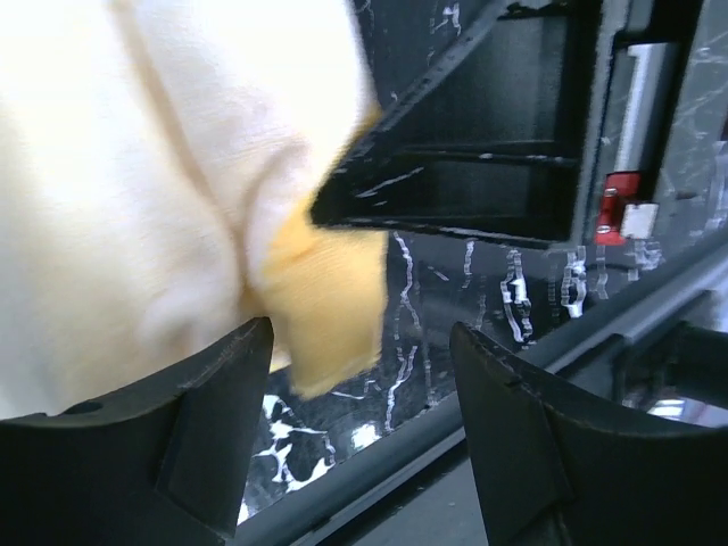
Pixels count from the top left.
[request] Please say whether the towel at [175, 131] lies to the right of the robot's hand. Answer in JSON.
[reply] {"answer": false}
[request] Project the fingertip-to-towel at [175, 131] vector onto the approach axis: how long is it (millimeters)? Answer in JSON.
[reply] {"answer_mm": 37}
